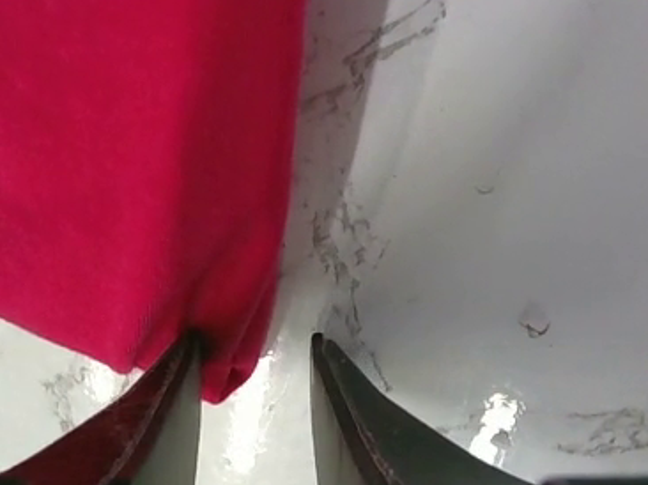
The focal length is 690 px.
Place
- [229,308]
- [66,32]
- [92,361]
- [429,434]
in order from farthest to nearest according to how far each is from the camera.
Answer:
1. [92,361]
2. [229,308]
3. [66,32]
4. [429,434]

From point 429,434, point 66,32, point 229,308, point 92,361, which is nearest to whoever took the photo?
point 429,434

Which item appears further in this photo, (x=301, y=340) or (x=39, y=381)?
(x=39, y=381)

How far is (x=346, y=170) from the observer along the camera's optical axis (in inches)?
5.03

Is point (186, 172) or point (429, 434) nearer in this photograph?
point (429, 434)

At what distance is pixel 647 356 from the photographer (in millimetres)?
123

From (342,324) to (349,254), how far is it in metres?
0.018

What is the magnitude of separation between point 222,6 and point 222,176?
0.031 m

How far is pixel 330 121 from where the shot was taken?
12.4 cm

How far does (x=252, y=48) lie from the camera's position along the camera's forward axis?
112 mm

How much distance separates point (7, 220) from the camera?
0.150 metres

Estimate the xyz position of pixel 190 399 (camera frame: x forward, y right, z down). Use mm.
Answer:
(126, -25, 29)

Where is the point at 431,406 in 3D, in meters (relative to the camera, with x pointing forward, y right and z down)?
(0.148, 0.022, 0.035)

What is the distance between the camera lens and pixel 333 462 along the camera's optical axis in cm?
10.6

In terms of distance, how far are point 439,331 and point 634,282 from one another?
1.43 inches

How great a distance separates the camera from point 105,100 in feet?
0.411

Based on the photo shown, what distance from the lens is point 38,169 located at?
14.0 cm

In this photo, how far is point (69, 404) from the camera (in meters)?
0.204

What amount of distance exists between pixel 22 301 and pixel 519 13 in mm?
126

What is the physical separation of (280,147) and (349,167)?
13 millimetres

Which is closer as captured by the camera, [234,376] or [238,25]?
[238,25]

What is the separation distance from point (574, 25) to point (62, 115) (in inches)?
3.58

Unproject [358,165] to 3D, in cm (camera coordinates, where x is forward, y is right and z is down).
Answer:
(12.7, 0.6, -1.4)
